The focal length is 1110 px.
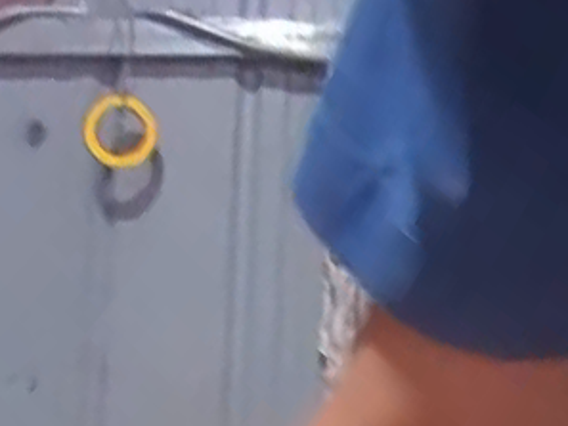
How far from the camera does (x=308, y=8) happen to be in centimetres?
177.3

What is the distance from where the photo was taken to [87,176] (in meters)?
1.817

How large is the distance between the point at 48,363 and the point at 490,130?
175.9 cm

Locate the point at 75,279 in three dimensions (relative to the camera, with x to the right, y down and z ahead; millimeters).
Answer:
(-346, 111, 1821)

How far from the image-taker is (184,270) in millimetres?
1897

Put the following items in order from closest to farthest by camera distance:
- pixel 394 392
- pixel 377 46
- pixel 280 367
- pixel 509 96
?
pixel 509 96 → pixel 394 392 → pixel 377 46 → pixel 280 367

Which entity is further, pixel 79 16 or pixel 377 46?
pixel 79 16

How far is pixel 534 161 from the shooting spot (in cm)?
23.5

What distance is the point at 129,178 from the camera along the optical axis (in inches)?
68.92

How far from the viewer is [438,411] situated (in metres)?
0.266

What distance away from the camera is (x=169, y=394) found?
5.990ft

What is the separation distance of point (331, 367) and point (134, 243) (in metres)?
0.464

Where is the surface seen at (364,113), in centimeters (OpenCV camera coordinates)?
(2.1, -2.6, 29.6)

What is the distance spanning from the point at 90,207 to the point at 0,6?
35.6 centimetres

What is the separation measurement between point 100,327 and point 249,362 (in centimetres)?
26.7

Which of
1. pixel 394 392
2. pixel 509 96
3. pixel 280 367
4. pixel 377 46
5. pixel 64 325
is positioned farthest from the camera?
pixel 64 325

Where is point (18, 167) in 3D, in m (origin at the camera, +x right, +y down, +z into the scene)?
(-0.439, -0.077, 1.810)

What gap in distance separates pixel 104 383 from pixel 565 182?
1.582m

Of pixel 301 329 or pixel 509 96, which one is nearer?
pixel 509 96

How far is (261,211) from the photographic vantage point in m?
1.743

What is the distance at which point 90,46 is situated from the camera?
174.3cm

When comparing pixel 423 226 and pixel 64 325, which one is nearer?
pixel 423 226

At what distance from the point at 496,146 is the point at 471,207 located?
0.014 metres
